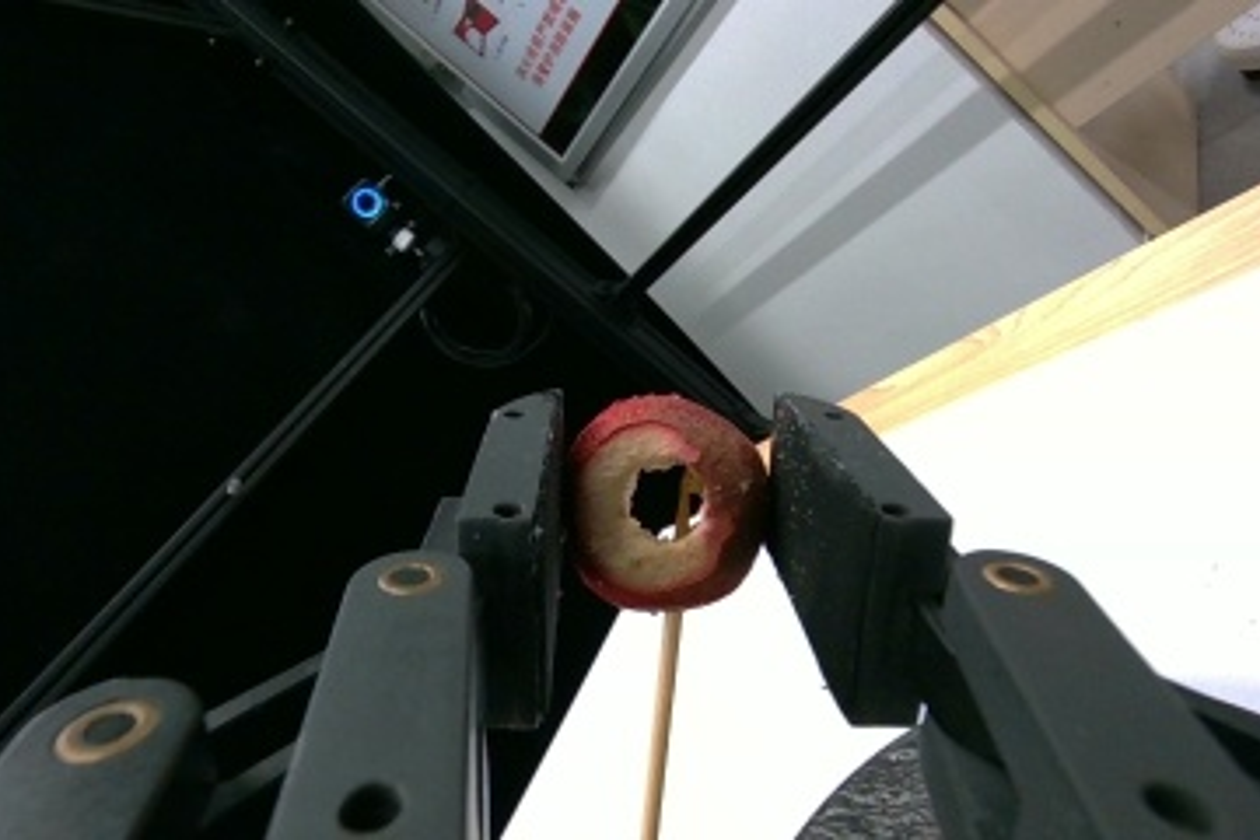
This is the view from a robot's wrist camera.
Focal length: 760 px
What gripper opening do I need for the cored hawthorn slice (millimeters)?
27 mm
